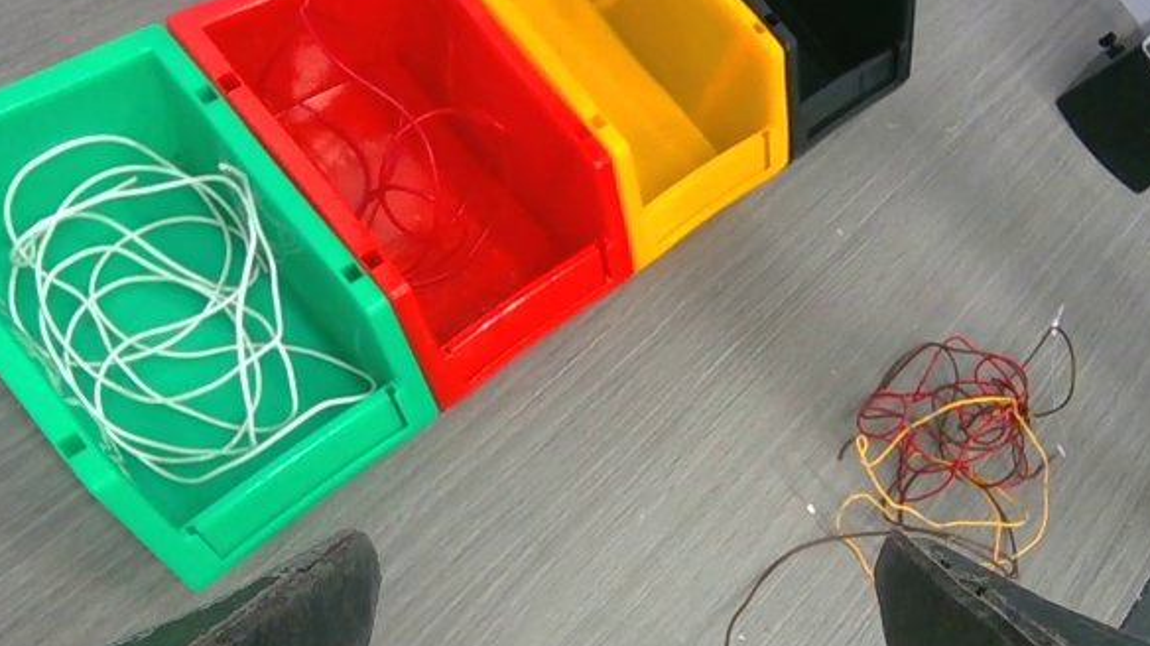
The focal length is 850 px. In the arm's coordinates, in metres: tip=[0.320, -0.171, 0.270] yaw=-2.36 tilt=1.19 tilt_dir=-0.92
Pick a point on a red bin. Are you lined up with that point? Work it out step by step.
Red bin: pixel (369, 71)
Where the gripper would land if it went straight down: (468, 643)
Offset right in the picture ≈ -0.070 m
Offset up in the picture ≈ 0.280 m
Picture right, in the arm's axes = (cos(yaw), sin(yaw)) = (cos(-2.36), sin(-2.36)) = (-0.710, -0.704)
Picture up, in the arm's axes = (-sin(yaw), cos(yaw)) = (0.704, -0.710)
Move = offset right × picture right + offset up × picture up = -0.070 × (-0.710, -0.704) + 0.280 × (0.704, -0.710) = (0.247, -0.150) m
New position = tip + move = (0.320, -0.171) + (0.247, -0.150) = (0.567, -0.321) m
Length of the move = √(0.247² + (-0.150)²) = 0.289 m
Lined up (within 0.02 m)? 0.289 ≥ 0.02, so no
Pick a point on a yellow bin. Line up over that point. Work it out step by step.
Yellow bin: pixel (652, 48)
Where the gripper would land if it went straight down: (468, 643)
Offset right in the picture ≈ 0.079 m
Offset up in the picture ≈ 0.327 m
Picture right, in the arm's axes = (cos(yaw), sin(yaw)) = (cos(-2.36), sin(-2.36)) = (-0.710, -0.704)
Picture up, in the arm's axes = (-sin(yaw), cos(yaw)) = (0.704, -0.710)
Move = offset right × picture right + offset up × picture up = 0.079 × (-0.710, -0.704) + 0.327 × (0.704, -0.710) = (0.174, -0.288) m
New position = tip + move = (0.320, -0.171) + (0.174, -0.288) = (0.494, -0.459) m
Length of the move = √(0.174² + (-0.288)²) = 0.336 m
Lined up to begin with (within 0.02 m)? 0.336 ≥ 0.02, so no
